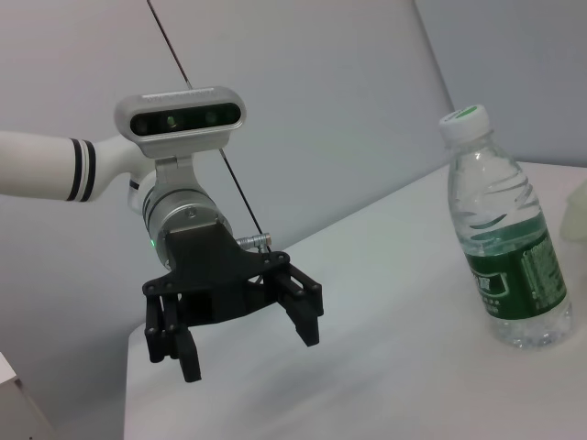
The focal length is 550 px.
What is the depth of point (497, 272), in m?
0.39
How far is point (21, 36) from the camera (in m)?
0.73
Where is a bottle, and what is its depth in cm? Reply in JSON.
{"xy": [496, 213], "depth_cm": 37.8}
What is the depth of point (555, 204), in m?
0.62
